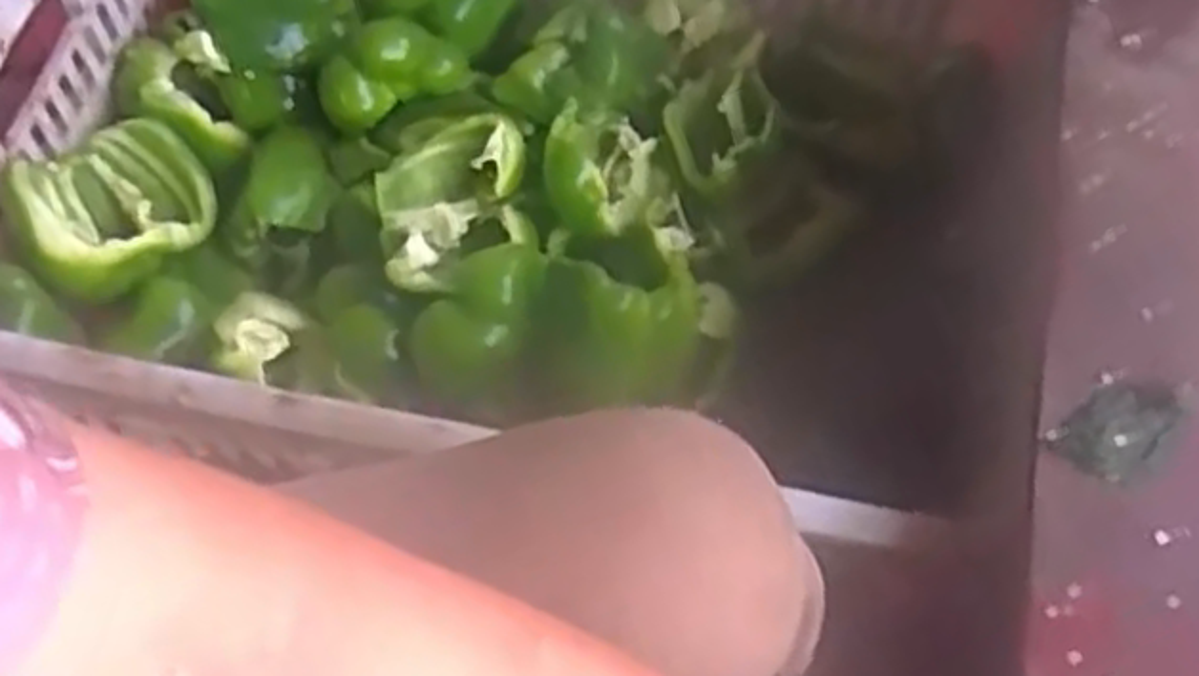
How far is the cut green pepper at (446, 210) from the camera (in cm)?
61.3
